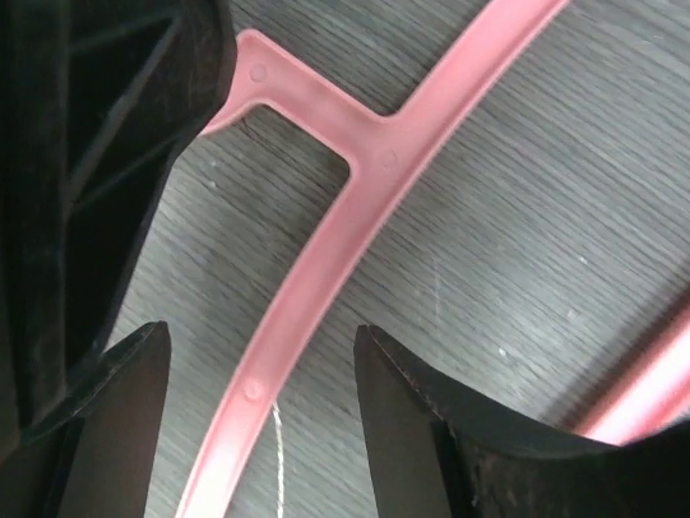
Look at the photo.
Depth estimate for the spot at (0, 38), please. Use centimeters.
3.2
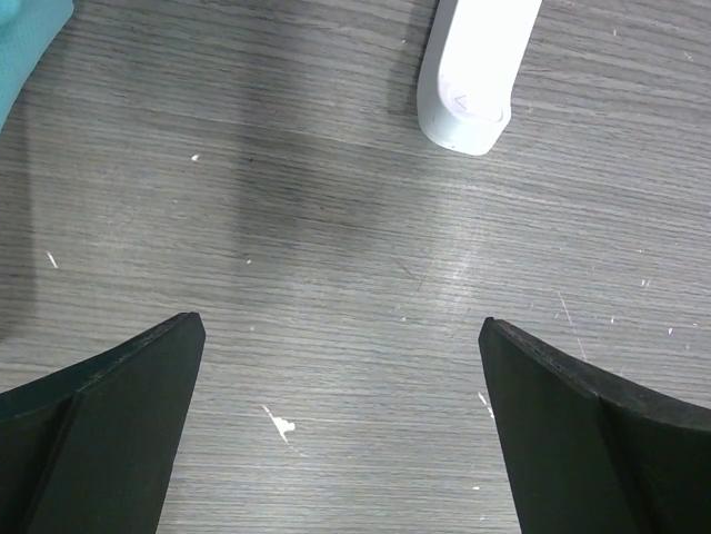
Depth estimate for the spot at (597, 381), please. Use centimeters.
9.3
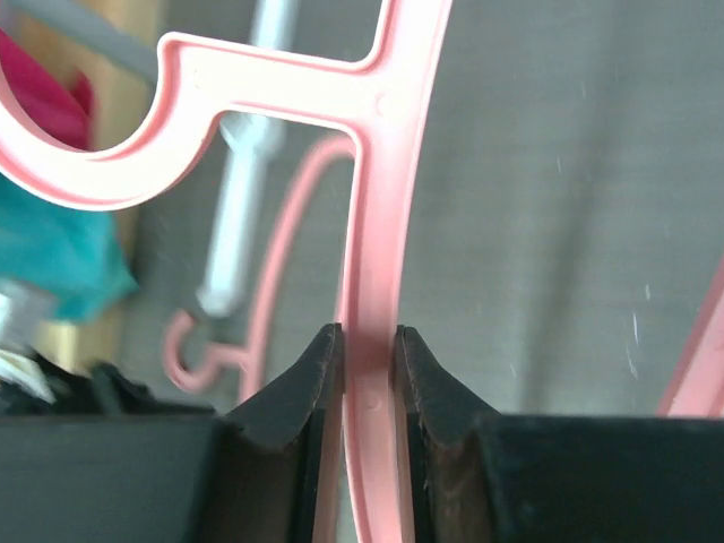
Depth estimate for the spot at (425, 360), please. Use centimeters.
10.9
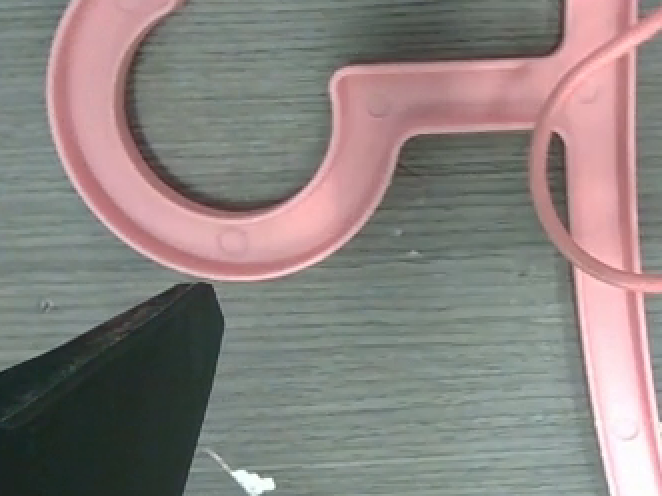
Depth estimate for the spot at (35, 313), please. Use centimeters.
22.7
